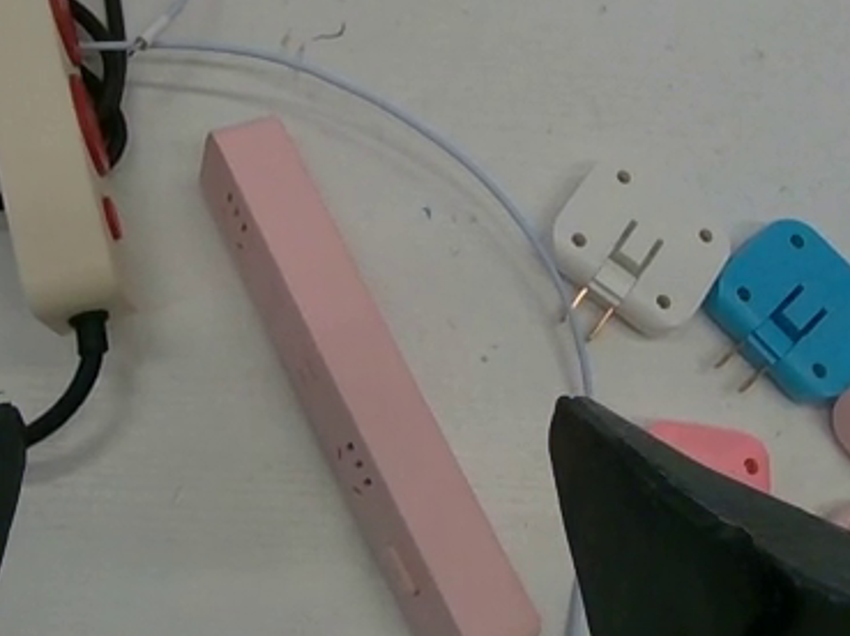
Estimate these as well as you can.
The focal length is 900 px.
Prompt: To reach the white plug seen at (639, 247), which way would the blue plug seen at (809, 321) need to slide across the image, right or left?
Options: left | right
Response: left

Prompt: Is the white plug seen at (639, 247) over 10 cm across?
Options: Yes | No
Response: No

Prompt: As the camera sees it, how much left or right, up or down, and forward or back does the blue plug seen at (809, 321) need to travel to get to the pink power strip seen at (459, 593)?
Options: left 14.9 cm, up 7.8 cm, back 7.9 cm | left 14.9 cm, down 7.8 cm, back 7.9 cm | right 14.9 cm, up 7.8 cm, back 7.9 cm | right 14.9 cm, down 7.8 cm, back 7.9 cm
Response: left 14.9 cm, down 7.8 cm, back 7.9 cm

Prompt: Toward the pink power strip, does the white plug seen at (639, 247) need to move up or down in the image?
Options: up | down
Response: down

